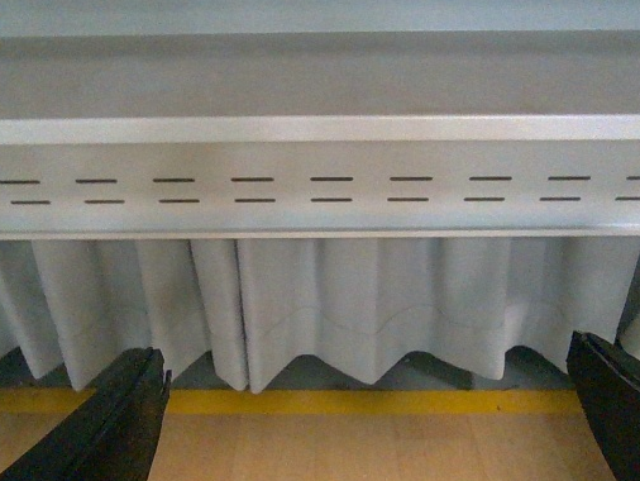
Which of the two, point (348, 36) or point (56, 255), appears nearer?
point (348, 36)

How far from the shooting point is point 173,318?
0.745m

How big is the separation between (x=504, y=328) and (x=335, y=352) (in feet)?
0.796

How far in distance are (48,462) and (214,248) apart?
60.3 centimetres

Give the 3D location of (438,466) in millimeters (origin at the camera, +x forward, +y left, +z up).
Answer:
(744, -174, -333)

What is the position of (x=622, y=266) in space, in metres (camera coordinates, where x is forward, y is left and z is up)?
(0.699, -0.416, -0.036)

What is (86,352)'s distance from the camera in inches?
28.95

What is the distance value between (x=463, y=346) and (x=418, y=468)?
200mm

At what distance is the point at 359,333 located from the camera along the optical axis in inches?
28.66

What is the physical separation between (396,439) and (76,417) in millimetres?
779

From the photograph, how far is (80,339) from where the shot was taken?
0.727m

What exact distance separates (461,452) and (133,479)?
30.49 inches

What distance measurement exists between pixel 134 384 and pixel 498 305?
71.8cm

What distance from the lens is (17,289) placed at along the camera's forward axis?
721 millimetres

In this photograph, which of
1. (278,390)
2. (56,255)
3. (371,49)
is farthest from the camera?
(278,390)

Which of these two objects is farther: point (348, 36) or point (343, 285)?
point (343, 285)

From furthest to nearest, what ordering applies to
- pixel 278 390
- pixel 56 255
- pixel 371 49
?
pixel 278 390 > pixel 56 255 > pixel 371 49

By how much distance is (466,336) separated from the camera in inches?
28.22

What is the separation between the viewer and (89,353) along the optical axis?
74.0 centimetres

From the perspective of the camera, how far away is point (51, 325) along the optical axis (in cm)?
76.2

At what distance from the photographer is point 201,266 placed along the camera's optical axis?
68.7 centimetres

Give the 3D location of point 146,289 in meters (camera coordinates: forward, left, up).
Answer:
(0.709, 0.248, -0.069)
